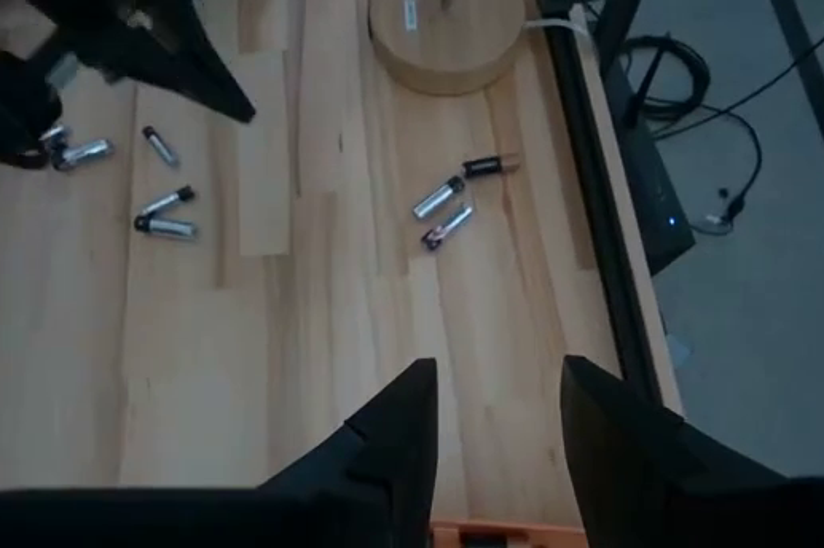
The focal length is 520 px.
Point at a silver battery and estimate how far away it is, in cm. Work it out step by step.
Location: (439, 198)
Endpoints: (415, 216), (462, 180)
Apparent size = √((462 − 415)² + (216 − 180)²) = 59 px
True size ≈ 5.1 cm
Depth = focal length × true size ÷ apparent size = 520 × 5.1 ÷ 59 = 44.9 cm
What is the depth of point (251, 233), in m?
0.44
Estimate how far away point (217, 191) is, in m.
0.45
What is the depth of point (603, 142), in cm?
44.5
